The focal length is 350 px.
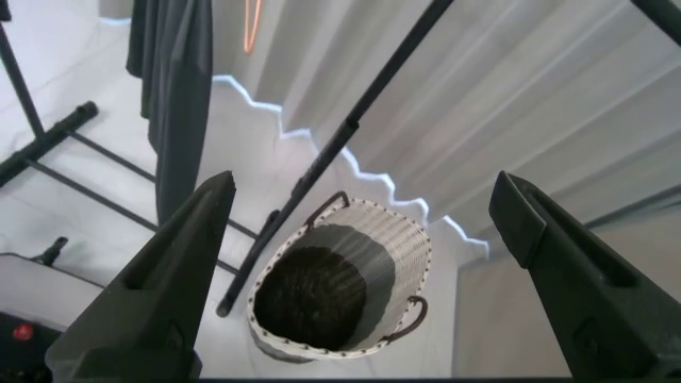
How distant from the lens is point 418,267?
93.3 centimetres

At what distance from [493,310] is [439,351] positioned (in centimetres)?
26.2

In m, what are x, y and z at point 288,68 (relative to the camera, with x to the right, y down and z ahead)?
(-0.187, -0.467, 1.305)

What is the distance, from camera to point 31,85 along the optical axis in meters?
1.098

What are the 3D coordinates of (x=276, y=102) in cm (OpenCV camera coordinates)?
(-26.5, -38.0, 147.1)

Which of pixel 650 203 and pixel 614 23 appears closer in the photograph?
pixel 614 23

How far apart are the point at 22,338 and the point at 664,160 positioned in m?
1.721

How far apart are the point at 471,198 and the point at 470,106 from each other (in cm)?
46.2

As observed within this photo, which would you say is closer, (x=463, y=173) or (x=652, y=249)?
(x=652, y=249)

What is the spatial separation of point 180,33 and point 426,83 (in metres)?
0.941

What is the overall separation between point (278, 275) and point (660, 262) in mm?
1119

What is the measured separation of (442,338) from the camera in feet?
4.483

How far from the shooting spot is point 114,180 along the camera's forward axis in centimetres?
107.5

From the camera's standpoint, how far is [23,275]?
27.01 inches

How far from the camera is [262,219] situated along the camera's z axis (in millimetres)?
1246

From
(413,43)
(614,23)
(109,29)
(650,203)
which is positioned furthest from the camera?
(109,29)

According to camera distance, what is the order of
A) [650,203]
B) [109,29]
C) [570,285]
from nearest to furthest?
1. [570,285]
2. [650,203]
3. [109,29]

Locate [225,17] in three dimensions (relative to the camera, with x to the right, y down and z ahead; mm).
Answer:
(-407, -627, 1232)

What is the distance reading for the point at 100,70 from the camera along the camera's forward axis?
4.038ft

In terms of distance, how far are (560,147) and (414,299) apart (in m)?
0.807

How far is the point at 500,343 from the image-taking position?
1.221 metres

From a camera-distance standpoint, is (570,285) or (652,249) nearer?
(570,285)

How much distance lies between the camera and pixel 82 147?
1.079 meters
